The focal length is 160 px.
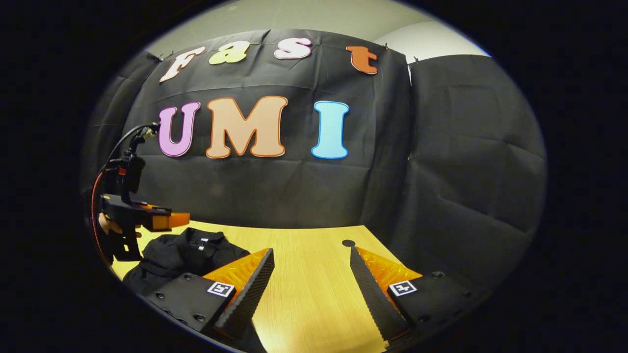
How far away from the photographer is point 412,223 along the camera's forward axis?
78.6 cm

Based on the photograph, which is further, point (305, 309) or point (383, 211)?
point (383, 211)

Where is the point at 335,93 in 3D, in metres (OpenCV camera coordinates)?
(0.118, -0.525, 0.627)

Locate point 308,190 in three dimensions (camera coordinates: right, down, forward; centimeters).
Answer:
(-0.8, -0.8, 74.0)

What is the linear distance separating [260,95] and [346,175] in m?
0.58

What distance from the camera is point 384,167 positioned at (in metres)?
0.77

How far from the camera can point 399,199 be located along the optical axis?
85.4 centimetres

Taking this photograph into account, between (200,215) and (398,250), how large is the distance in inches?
46.52

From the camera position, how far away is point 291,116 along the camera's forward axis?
2.080ft

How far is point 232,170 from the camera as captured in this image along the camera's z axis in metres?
0.66

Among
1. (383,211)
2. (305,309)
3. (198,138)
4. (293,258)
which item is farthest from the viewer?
(383,211)

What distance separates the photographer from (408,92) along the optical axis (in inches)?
25.88

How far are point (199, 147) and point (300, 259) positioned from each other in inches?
26.94

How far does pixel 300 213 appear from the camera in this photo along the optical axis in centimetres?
76.6

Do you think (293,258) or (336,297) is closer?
(336,297)

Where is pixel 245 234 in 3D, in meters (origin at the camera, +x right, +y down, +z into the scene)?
(-0.267, 0.197, 0.607)

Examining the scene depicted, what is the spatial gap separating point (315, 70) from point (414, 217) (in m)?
1.02

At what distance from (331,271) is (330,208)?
404 millimetres

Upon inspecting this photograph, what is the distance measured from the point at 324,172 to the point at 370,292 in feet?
2.20

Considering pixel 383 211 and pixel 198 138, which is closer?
pixel 198 138

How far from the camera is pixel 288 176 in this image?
2.318 feet

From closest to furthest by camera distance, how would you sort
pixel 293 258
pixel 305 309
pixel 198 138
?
1. pixel 305 309
2. pixel 293 258
3. pixel 198 138

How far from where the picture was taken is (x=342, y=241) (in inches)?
24.00
